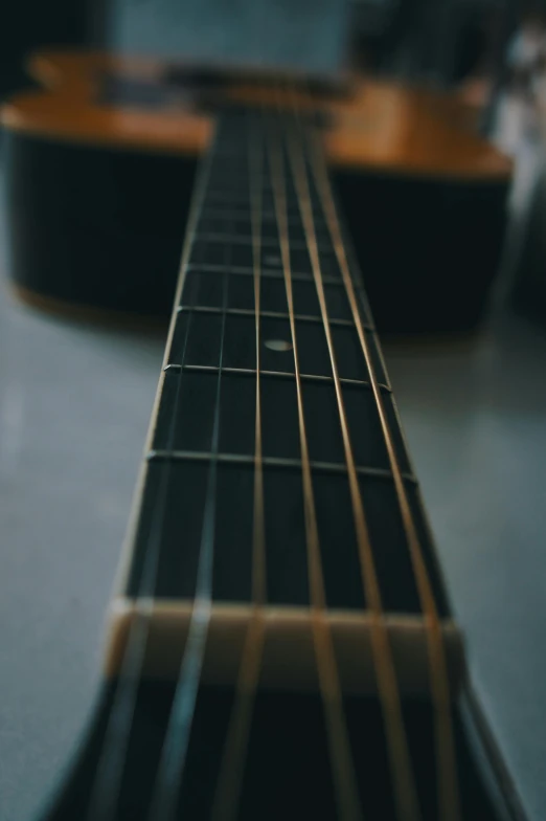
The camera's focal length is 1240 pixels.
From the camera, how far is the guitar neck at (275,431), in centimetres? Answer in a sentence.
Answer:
The depth of the guitar neck at (275,431) is 33 centimetres.
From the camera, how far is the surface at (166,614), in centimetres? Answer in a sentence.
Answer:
The depth of the surface at (166,614) is 26 centimetres.
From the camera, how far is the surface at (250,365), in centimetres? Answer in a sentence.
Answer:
The depth of the surface at (250,365) is 36 centimetres.
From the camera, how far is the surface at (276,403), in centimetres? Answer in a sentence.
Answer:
The depth of the surface at (276,403) is 35 centimetres.
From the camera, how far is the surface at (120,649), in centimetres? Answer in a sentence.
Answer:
The depth of the surface at (120,649) is 26 centimetres.
